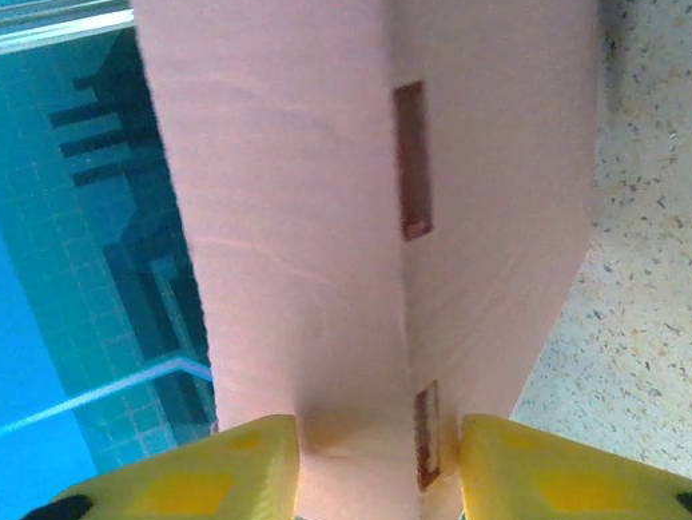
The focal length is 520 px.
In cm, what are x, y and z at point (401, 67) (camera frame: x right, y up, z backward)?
(0.7, 2.5, -6.8)

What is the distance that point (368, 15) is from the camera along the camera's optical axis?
64 mm

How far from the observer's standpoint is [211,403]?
2.621 feet

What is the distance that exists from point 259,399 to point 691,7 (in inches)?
6.16

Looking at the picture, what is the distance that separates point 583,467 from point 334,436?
43 mm

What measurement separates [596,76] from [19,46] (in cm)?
76.3

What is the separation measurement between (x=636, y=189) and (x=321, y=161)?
0.153 metres

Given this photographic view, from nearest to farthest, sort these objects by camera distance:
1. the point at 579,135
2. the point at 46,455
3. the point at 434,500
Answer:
the point at 434,500 → the point at 579,135 → the point at 46,455

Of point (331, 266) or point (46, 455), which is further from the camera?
point (46, 455)

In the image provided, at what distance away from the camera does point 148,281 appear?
76.9cm

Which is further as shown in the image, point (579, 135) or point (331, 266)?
point (579, 135)

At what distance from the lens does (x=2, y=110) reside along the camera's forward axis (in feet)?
2.331

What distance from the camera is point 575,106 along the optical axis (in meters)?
0.158

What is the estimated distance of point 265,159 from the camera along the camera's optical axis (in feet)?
0.265

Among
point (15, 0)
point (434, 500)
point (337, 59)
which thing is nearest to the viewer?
point (337, 59)

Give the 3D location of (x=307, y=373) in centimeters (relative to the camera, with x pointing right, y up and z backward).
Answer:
(-0.7, -2.0, -9.4)

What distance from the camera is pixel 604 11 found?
0.169 meters

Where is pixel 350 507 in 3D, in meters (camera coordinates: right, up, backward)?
(0.001, -0.049, -0.105)

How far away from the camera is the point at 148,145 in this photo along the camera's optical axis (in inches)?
29.97

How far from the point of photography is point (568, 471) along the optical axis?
0.071 m

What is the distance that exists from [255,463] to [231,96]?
53mm

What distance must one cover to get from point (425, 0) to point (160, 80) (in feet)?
0.145
